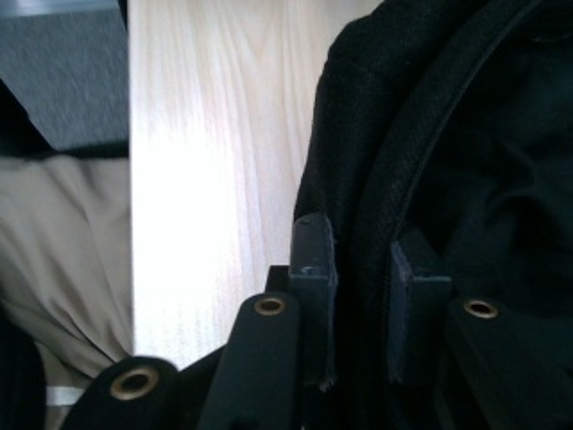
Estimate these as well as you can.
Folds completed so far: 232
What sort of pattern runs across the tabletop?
Pale wood grain

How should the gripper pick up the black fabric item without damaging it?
Close the fingers gently on the thick edge band and lift slowly so the fabric doesn't snag or stretch.

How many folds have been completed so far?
So far, 232 folds have been completed.

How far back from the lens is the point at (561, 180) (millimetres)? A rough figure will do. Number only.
167

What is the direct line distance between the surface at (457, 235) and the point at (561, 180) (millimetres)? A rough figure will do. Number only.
58

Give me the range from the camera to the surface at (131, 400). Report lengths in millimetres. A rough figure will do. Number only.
52

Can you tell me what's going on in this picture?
A dark two-fingered gripper reaches in from the bottom of the view, with its fingers on either side of an edge of black fabric. The fabric lies over a light-coloured surface, and some beige cloth and a grey floor show at the left.

